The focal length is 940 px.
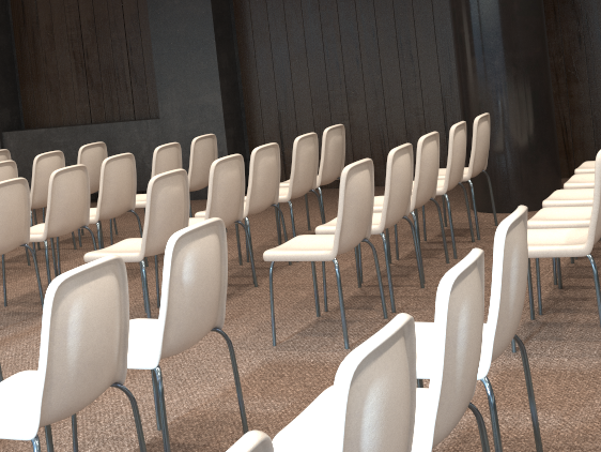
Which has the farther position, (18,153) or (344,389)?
(18,153)

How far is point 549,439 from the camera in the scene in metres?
3.49

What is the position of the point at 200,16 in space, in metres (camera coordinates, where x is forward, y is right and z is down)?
(10.24, -1.12, -2.31)

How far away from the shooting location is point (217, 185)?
19.0 feet

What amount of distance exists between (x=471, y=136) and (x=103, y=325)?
5.43 m

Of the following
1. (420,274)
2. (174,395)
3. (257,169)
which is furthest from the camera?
(257,169)

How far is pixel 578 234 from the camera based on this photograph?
457cm

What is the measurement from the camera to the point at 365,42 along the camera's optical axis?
32.4 feet

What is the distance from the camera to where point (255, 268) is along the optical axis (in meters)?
6.85

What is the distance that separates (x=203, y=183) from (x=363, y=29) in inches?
113

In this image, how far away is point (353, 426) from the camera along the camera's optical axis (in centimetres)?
181

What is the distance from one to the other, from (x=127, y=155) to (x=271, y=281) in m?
2.53

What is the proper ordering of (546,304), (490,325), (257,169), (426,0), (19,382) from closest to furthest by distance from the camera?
(490,325), (19,382), (546,304), (257,169), (426,0)

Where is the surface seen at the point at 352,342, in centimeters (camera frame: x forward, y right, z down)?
(488, 26, 57)

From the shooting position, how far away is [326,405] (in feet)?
9.08

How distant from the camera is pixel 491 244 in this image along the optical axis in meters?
6.72

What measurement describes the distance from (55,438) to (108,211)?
305cm

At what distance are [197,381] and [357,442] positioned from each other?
2825 mm

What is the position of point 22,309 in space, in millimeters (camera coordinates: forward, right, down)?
(6440, -1840, 534)

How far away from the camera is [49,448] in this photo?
347 centimetres

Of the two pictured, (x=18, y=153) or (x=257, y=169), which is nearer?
(x=257, y=169)

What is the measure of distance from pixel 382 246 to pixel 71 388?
4.36m

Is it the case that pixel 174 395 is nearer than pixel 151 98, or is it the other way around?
pixel 174 395
